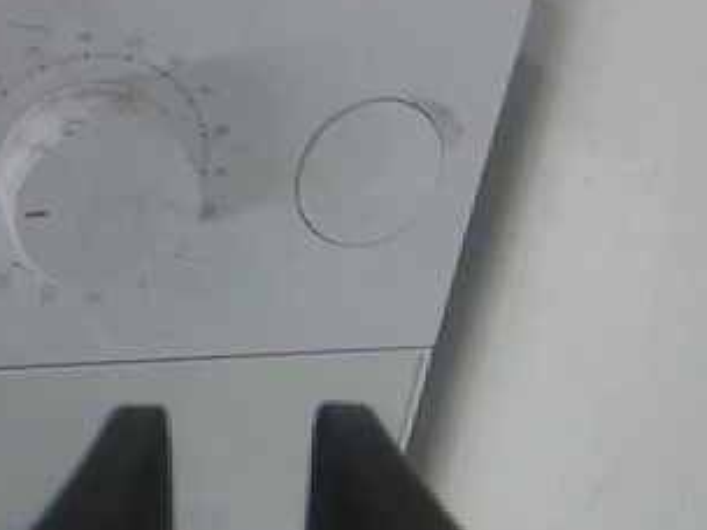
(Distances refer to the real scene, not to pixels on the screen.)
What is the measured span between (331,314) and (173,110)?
6.7cm

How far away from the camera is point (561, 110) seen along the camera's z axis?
26.7 cm

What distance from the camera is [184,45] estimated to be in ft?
0.724

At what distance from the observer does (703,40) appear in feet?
0.749

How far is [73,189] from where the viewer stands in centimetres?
20.7

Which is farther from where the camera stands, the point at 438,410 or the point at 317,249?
the point at 438,410

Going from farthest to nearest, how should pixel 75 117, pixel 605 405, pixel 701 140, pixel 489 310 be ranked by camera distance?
pixel 489 310
pixel 605 405
pixel 701 140
pixel 75 117

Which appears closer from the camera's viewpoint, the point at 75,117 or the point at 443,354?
the point at 75,117

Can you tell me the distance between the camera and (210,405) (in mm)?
267

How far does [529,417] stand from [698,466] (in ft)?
0.176

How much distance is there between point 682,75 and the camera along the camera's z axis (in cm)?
23.4

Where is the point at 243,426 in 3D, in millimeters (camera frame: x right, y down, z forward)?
(-26, 38, 274)

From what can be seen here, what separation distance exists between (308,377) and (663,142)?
95mm

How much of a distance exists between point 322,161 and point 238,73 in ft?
0.096

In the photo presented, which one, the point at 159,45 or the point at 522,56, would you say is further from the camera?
the point at 522,56

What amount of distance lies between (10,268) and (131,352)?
36 millimetres

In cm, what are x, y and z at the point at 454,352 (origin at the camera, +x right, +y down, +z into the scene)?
(2.6, 2.2, 30.8)

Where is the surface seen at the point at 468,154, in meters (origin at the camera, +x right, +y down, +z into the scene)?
(0.025, -0.025, 0.261)

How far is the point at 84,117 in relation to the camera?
20.5 centimetres

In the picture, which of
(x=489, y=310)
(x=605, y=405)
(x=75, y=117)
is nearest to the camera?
(x=75, y=117)

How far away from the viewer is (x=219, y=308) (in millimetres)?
255

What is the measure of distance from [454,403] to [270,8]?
0.415 feet

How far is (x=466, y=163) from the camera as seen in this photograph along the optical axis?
26.2cm
